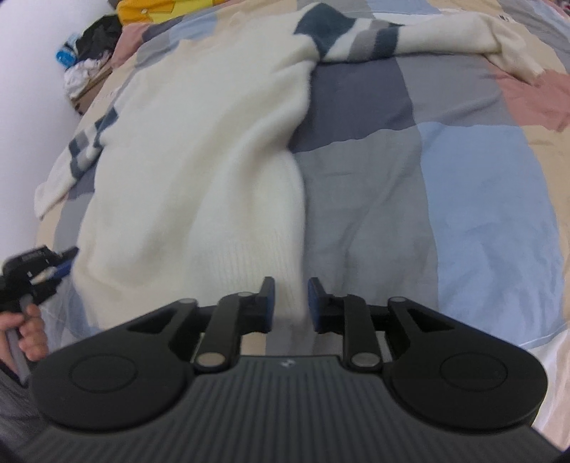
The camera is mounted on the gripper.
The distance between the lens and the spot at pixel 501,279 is 16cm.
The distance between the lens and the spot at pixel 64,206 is 45cm.
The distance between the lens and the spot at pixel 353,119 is 27cm.
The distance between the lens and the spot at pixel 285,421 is 4cm.
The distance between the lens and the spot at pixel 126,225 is 30cm.
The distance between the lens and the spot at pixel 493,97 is 25cm.
